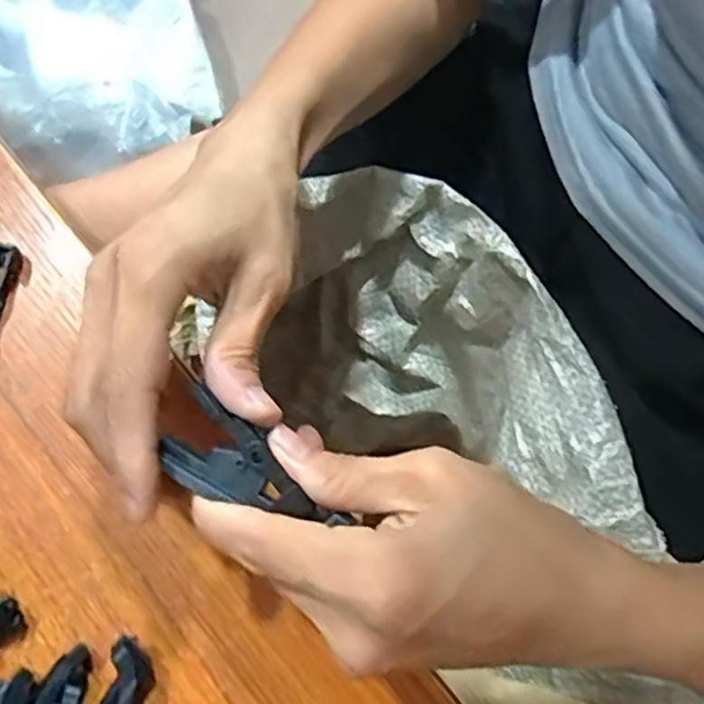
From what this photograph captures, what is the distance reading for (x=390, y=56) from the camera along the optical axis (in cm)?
32.3

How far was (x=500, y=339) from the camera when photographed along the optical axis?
16.67 inches

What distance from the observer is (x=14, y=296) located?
30.1 centimetres

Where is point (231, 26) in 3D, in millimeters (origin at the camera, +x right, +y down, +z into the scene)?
(-192, -518, 1094)

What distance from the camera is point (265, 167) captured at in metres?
0.246

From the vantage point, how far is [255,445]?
221 mm

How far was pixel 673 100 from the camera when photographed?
301mm

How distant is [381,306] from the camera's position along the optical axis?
0.436m

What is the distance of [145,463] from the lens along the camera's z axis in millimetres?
207

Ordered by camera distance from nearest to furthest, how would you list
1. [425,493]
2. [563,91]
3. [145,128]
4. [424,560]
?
1. [424,560]
2. [425,493]
3. [563,91]
4. [145,128]

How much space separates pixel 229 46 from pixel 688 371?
0.968m

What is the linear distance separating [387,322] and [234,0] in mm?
870

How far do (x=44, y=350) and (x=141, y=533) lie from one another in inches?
3.52

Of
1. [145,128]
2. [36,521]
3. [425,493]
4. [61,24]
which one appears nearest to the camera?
[425,493]

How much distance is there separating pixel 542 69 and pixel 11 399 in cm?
30.6

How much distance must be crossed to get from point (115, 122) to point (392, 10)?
0.540m

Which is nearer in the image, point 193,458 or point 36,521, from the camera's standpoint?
point 193,458

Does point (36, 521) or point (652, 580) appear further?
point (36, 521)

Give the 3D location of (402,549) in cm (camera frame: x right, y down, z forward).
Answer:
(1.4, 5.2, 18.9)

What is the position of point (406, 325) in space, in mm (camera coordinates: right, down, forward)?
(34, -17, 437)

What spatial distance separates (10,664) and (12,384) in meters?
0.108

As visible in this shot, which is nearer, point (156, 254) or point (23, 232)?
point (156, 254)

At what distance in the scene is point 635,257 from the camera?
0.349 meters
